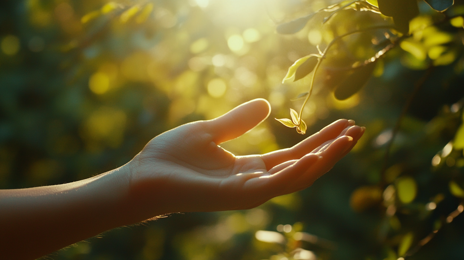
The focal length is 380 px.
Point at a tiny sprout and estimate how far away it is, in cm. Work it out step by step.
Location: (294, 122)
Edges: (275, 118), (306, 129)
Apparent span = sqrt((306 - 275)^2 + (129 - 118)^2) = 33 px
Real span: about 2.3 cm
Distance = focal length * real span / apparent span = 380 * 2.3 / 33 = 26.5 cm
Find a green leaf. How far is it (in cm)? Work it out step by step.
Location: (354, 81)
Edges: (336, 98), (376, 61)
Apparent span = sqrt((376 - 336)^2 + (98 - 61)^2) = 54 px
Real span: about 4.4 cm
Distance = focal length * real span / apparent span = 380 * 4.4 / 54 = 31.0 cm
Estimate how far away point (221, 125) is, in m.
0.359
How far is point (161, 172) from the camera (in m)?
0.326
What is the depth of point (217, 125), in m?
0.360
